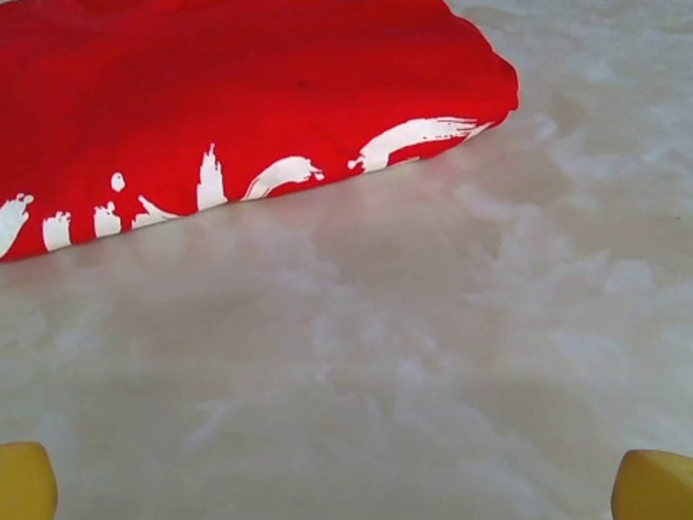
From the viewpoint of this photo, the spot at pixel (x=417, y=10) is 266 mm away.
Straight-line distance, the spot at pixel (x=637, y=232) to the spot at pixel (x=549, y=390): 83 mm.
The spot at pixel (x=637, y=232) has a depth from the camera of 217 mm.
